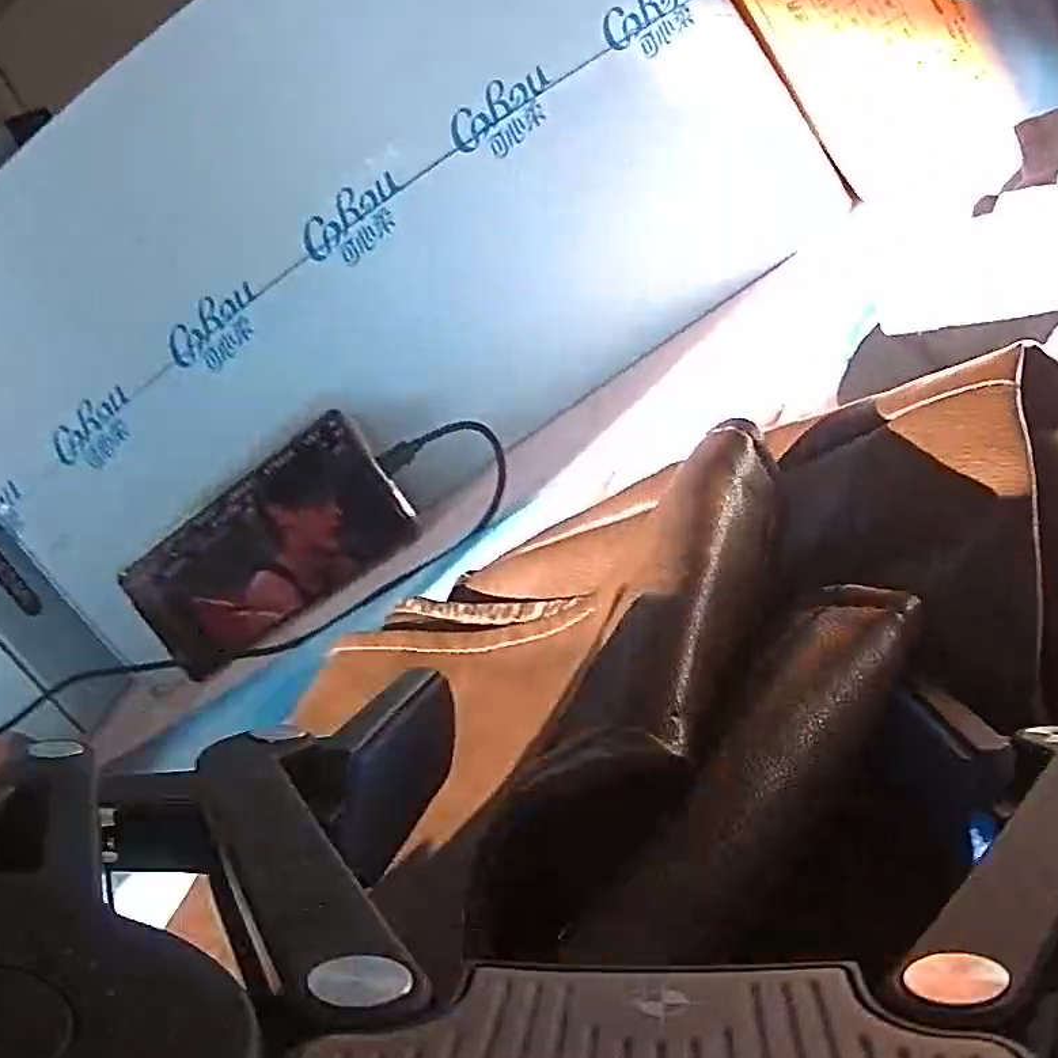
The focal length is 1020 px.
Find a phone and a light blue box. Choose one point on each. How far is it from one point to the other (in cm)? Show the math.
Phone: at (315, 516), depth ≈ 47.4 cm
Light blue box: at (473, 137), depth ≈ 45.9 cm
Difference in the image plane ≈ 19.6 cm
Depth difference = 47.4 − 45.9 = 1.5 cm
Distance = √(difference in the image plane² + depth difference²) = √(19.6² + 1.5²) = 19.7 cm
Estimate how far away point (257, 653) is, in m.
0.449
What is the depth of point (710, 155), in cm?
48.5
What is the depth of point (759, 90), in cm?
48.0
